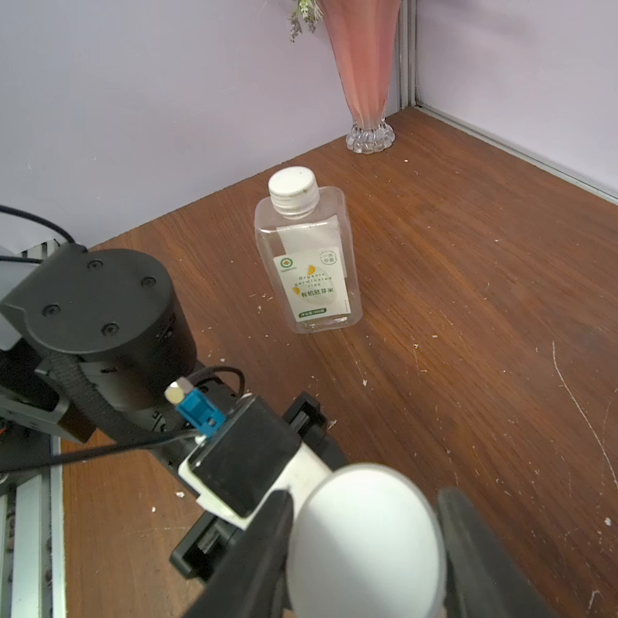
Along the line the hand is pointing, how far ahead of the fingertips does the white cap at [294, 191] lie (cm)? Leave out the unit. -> 22.5
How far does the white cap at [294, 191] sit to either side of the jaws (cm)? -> 4.7 to the left
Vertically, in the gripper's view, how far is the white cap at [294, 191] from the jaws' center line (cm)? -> 4.4 up
